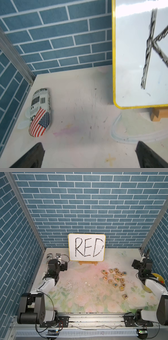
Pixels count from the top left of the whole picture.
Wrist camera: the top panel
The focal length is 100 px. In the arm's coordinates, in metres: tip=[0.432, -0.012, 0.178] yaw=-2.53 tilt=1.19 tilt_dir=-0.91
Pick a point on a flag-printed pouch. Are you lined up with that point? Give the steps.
Flag-printed pouch: pixel (40, 113)
Going straight down, the gripper lands at: (97, 162)
Error right in the image ≈ -0.158 m
Error up in the image ≈ 0.108 m
Image right, in the arm's axes = (cos(yaw), sin(yaw)) = (cos(-2.53), sin(-2.53)) = (-0.819, -0.574)
Image up, in the arm's axes = (-sin(yaw), cos(yaw)) = (0.574, -0.819)
Move = error right × image right + error up × image up = -0.158 × (-0.819, -0.574) + 0.108 × (0.574, -0.819) = (0.191, 0.002) m
Goal = tip + move = (0.432, -0.012) + (0.191, 0.002) = (0.623, -0.010) m
Length of the move = √(0.191² + 0.002²) = 0.191 m
Lined up (within 0.02 m)? 0.191 ≥ 0.02, so no
